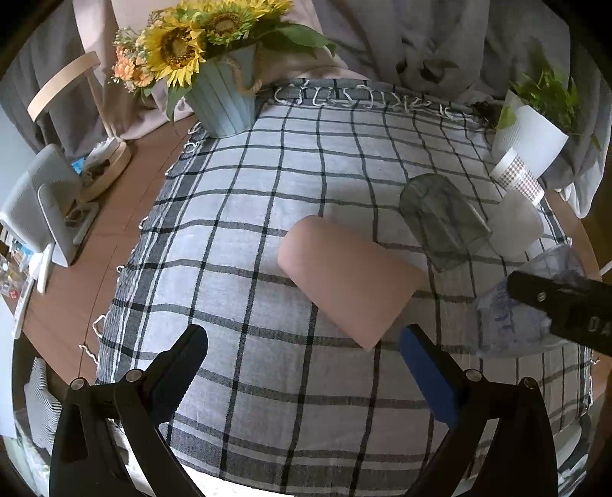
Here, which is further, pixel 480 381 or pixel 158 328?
pixel 158 328

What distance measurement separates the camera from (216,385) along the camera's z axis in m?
0.18

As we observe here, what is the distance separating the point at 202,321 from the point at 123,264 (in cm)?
16.5

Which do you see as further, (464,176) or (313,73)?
(313,73)

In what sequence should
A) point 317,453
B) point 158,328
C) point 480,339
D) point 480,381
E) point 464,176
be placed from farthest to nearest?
point 464,176 > point 158,328 > point 480,339 > point 317,453 > point 480,381

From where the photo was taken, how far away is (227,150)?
0.34m

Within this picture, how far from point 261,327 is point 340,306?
8.3cm

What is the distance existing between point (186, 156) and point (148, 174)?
8.8 cm

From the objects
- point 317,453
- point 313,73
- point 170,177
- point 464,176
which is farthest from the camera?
point 313,73

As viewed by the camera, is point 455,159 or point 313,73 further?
point 313,73

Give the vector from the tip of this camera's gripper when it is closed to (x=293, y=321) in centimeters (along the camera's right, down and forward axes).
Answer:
(-0.9, 2.1, 7.5)

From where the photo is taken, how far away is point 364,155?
31.2cm

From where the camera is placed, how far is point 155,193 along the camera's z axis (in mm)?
316

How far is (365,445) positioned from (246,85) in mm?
475

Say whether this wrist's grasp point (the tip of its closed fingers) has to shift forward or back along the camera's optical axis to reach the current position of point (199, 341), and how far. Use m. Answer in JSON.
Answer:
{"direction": "back", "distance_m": 0.035}

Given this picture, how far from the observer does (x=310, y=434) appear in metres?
0.15

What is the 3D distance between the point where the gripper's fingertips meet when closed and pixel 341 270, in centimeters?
4.8

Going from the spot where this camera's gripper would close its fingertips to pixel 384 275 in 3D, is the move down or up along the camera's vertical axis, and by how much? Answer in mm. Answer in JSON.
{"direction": "up", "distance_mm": 24}

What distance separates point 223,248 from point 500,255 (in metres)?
0.34

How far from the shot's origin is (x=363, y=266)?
0.511ft

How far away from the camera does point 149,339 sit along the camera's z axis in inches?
7.88

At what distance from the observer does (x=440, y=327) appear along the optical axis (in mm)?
190

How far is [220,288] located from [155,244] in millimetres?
121

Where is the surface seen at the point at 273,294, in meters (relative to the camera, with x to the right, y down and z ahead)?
(-0.028, 0.033, 0.219)

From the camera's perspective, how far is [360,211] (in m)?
0.26

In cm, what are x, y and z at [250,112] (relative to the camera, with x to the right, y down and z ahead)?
(-9.5, -26.1, 35.3)

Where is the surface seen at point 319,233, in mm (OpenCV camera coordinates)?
(12, -20, 178)
